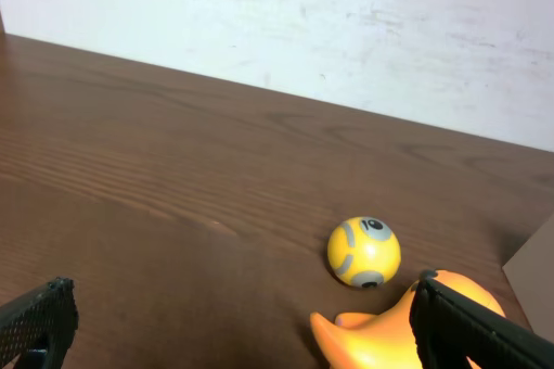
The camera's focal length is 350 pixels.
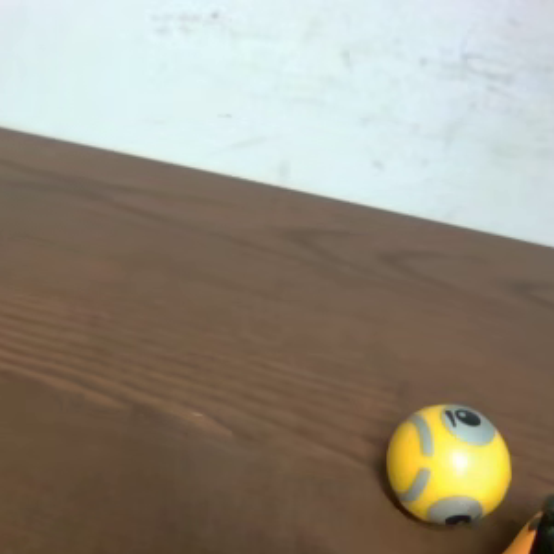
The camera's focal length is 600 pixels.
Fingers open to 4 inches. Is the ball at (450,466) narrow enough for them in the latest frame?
yes
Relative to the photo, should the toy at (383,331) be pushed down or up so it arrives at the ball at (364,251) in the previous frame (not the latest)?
up
